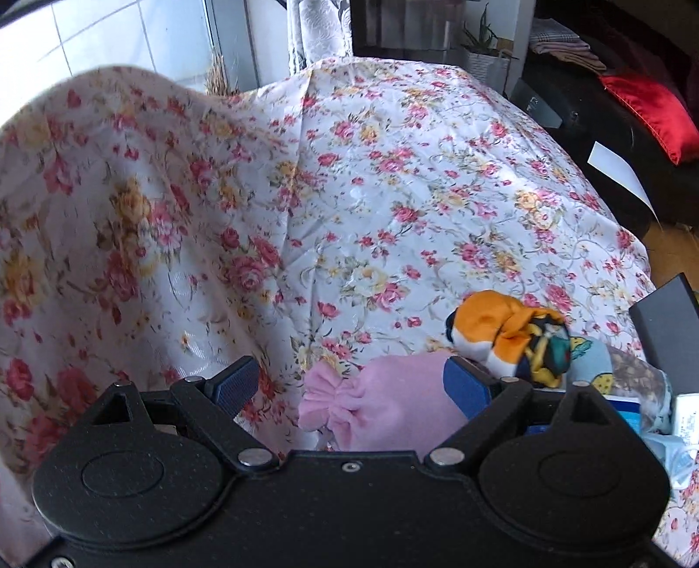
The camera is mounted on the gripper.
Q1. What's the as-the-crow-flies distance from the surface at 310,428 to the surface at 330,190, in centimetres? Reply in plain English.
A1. The vector from the surface at 310,428 to the surface at 330,190 has a length of 22.4 cm.

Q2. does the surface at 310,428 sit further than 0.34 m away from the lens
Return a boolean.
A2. false

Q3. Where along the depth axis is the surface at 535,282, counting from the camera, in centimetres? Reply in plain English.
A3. Along the camera's viewing axis, the surface at 535,282 is 24.6 cm out.

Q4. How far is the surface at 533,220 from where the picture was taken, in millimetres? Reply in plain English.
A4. The camera sees the surface at 533,220 at a depth of 284 mm.

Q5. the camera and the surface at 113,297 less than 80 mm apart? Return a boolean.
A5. false

